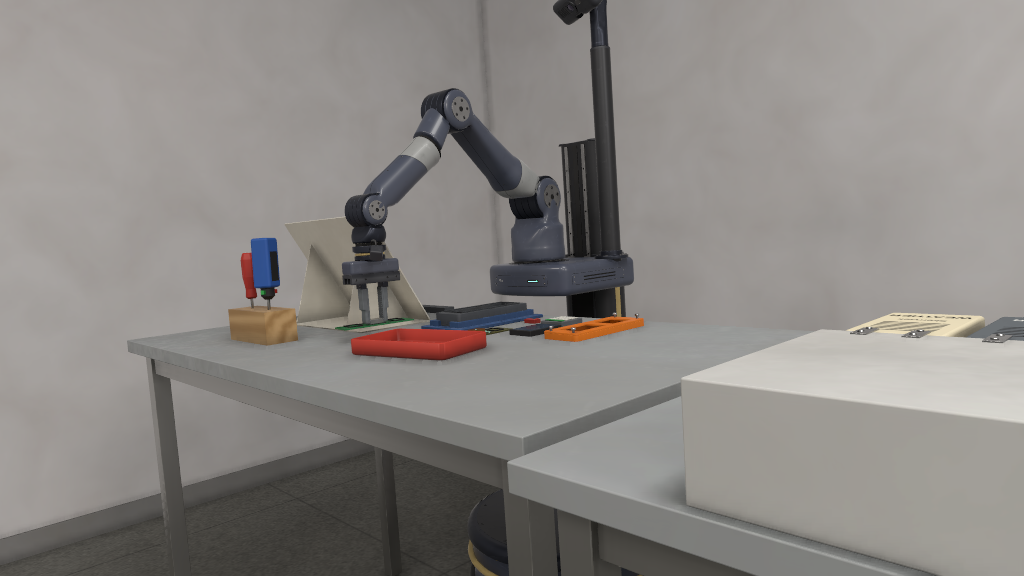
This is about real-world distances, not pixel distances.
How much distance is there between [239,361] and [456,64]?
2909 millimetres

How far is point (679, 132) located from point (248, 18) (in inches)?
77.37

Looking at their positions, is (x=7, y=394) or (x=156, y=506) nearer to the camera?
(x=7, y=394)

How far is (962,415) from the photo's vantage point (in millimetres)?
368

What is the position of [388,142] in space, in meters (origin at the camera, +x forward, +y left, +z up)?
(3.541, 0.630, 0.742)

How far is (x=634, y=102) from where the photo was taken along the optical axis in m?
3.267

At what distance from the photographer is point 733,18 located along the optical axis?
9.416 ft

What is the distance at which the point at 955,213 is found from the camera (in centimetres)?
236.8

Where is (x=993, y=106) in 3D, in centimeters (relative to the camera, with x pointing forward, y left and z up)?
(225.9, -156.7, 59.1)

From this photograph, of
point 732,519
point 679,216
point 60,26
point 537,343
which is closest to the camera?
point 732,519

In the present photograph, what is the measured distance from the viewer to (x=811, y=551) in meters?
0.427

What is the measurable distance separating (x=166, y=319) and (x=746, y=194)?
2.447m

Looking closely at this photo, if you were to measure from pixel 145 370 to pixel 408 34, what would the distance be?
2.071 meters

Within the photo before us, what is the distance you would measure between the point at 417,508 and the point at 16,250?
1733mm

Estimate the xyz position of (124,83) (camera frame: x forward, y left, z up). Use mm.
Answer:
(2707, 1511, 797)

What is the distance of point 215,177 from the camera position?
295.1 centimetres

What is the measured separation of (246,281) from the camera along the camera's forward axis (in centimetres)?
155.9

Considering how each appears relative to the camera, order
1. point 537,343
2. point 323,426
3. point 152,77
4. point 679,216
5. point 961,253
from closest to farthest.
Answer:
point 323,426 → point 537,343 → point 961,253 → point 152,77 → point 679,216

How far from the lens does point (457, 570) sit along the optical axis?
219.3 centimetres

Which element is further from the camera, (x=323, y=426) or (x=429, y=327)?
(x=429, y=327)

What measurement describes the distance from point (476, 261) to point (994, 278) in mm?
2450

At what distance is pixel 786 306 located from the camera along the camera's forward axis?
111.60 inches

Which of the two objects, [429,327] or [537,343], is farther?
[429,327]
